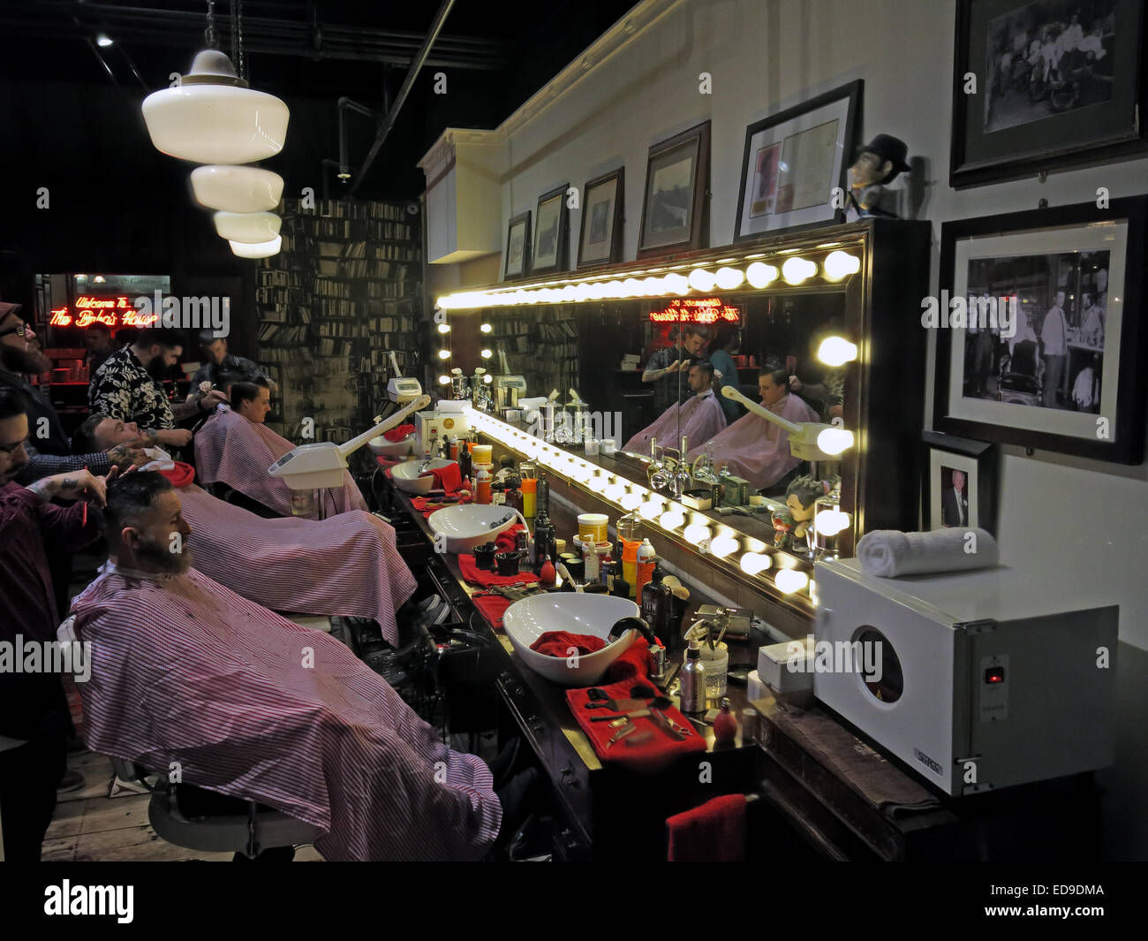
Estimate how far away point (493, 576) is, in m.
3.273
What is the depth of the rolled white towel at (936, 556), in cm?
167.7
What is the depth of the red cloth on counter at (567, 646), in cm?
235.5
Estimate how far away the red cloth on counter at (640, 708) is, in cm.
197.6
